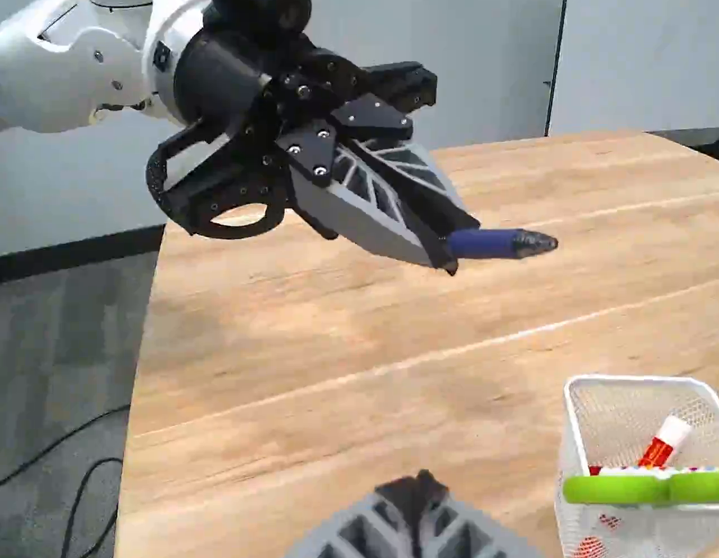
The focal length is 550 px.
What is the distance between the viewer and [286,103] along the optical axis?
0.805ft

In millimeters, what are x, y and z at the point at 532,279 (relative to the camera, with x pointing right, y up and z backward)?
(195, 4, -610)

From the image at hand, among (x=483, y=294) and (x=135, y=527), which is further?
(x=483, y=294)

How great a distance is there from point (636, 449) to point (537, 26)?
2207 mm

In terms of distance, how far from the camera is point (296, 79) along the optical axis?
238 mm

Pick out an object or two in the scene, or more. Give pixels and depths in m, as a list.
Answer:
- white marker [664, 439]: 0.310 m

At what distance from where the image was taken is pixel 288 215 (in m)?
0.762

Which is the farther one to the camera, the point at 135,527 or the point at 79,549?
the point at 79,549

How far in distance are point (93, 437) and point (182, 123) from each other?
134.8 centimetres

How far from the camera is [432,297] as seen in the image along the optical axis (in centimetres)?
58.5

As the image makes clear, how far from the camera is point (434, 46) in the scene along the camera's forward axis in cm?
209.5

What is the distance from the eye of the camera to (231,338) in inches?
21.30

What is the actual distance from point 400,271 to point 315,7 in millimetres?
1594

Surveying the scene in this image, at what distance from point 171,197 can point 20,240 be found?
2.158m

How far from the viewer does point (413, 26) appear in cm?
203.5

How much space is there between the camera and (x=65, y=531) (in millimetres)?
1156

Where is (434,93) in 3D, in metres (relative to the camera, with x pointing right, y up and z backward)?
(0.039, 0.101, -0.297)

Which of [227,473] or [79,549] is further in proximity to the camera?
[79,549]
